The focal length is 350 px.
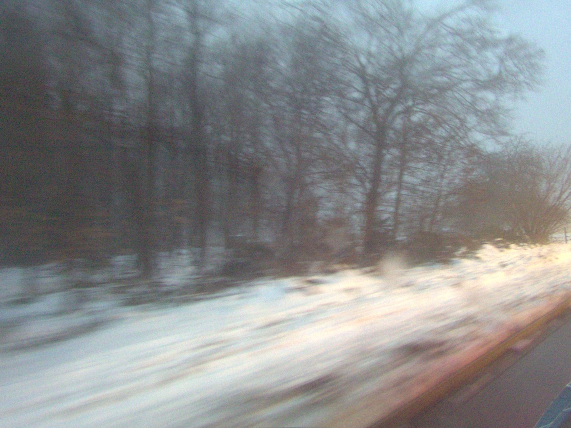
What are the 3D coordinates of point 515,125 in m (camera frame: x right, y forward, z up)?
(11.16, 16.93, 4.16)

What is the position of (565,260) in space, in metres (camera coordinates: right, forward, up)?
(8.67, 10.80, -1.38)

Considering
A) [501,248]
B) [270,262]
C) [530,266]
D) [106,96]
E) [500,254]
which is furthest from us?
[501,248]

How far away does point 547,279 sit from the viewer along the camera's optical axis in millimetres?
7431

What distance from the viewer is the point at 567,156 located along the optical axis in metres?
16.3

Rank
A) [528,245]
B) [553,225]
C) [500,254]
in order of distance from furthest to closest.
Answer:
[553,225] > [528,245] > [500,254]

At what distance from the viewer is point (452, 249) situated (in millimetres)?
11302

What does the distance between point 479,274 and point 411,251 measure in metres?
4.99

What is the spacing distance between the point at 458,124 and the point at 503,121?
179 inches

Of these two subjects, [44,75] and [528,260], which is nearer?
[44,75]

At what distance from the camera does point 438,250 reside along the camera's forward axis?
433 inches

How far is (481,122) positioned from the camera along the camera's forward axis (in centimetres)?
1555

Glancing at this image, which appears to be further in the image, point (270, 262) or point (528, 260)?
point (528, 260)

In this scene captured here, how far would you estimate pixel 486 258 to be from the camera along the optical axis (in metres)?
9.63

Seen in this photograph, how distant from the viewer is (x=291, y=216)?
8969mm

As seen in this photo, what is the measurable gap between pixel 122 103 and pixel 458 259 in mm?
9082

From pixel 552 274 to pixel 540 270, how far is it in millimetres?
559

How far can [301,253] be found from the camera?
7008mm

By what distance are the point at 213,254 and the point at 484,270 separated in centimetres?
627

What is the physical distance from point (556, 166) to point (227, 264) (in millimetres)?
20643

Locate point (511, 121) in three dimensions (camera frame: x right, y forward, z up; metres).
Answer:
(11.11, 17.10, 4.36)

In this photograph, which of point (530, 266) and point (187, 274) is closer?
point (530, 266)

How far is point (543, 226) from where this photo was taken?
18137 mm
